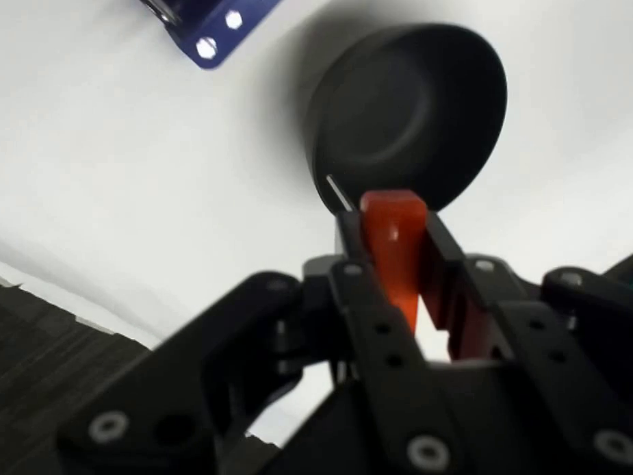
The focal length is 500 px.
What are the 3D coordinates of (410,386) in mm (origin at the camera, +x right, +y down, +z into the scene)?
(15, 24, 82)

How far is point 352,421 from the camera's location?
0.082 meters

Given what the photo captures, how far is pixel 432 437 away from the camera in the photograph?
0.072m

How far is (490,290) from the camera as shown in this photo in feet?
0.383

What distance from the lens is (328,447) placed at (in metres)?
0.078

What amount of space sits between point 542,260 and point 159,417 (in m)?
0.534

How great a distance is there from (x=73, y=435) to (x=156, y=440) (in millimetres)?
13

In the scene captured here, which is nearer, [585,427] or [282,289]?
[585,427]

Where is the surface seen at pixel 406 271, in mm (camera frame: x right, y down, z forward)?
(28, 11, 158)

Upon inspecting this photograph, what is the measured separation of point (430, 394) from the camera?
0.264ft

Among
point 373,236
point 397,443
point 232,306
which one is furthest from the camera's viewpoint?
point 373,236

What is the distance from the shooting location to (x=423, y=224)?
15.5cm

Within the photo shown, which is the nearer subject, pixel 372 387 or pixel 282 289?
pixel 372 387

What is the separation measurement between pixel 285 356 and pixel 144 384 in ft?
0.128

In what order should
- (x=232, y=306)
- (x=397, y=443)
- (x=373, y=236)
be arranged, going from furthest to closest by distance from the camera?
1. (x=373, y=236)
2. (x=232, y=306)
3. (x=397, y=443)

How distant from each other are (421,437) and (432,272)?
3.12 inches

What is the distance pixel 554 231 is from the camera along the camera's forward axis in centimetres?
52.3

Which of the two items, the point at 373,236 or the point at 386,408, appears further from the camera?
the point at 373,236

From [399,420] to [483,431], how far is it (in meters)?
0.017

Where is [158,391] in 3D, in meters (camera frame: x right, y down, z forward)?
(-0.027, 0.027, 0.086)

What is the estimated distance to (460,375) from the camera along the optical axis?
0.094 meters

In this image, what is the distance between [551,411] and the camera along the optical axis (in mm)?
77

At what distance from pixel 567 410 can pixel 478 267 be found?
0.055 metres
